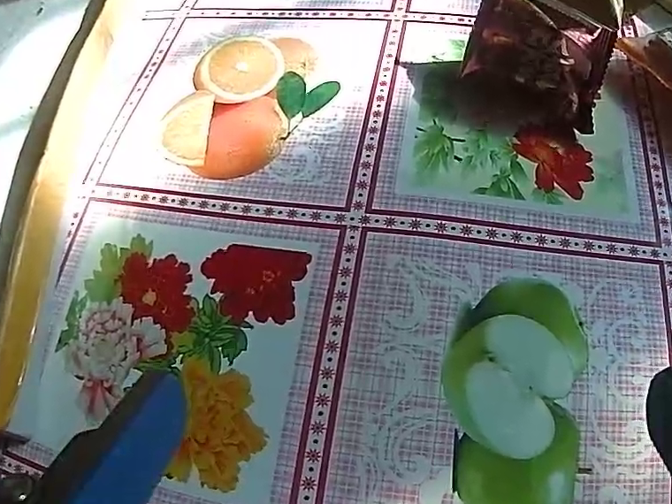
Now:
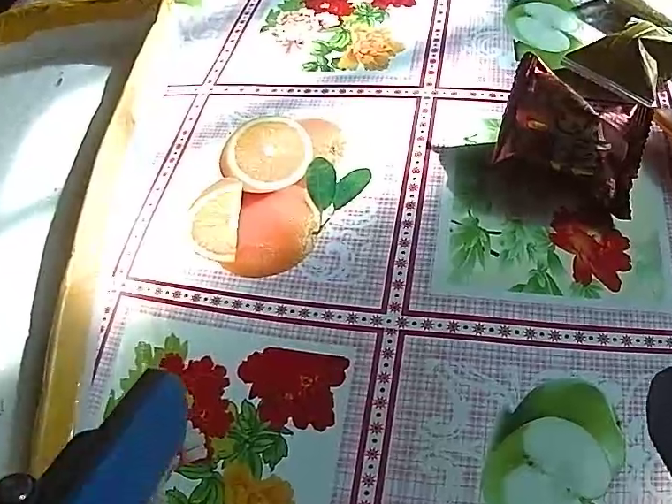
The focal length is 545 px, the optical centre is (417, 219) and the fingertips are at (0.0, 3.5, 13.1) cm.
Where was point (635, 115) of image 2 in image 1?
[599, 36]
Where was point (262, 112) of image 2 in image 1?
[236, 33]
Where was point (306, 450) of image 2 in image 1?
[265, 343]
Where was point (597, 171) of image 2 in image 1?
[560, 85]
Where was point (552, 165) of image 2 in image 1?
[516, 78]
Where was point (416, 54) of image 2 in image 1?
out of view
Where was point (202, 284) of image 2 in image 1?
[170, 187]
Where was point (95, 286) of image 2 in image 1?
[66, 192]
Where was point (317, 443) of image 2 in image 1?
[277, 336]
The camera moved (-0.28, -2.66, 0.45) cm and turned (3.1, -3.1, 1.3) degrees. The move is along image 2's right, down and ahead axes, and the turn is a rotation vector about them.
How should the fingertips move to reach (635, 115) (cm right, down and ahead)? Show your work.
Same point in image 1: (599, 36)
Lens distortion: too large to triangulate
Estimated depth ≈ 22.1 cm
Right of the camera ≈ 9.5 cm
Down from the camera ≈ -4.5 cm
From the fingertips = (right, down, depth) - fingertips = (9.5, -4.5, 22.1) - (0.0, 3.5, 13.1) = (9.5, -8.0, 9.0) cm
If I closed now, would that point be between the fingertips? no
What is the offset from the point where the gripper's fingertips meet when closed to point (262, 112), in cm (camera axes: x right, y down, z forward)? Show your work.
Same point in image 1: (236, 33)
Lens distortion: too large to triangulate
Estimated depth ≈ 26.6 cm
Right of the camera ≈ -7.9 cm
Down from the camera ≈ -5.4 cm
From the fingertips = (right, down, depth) - fingertips = (-7.9, -5.4, 26.6) - (0.0, 3.5, 13.1) = (-7.9, -8.9, 13.5) cm
If I closed now, would that point be between the fingertips? no
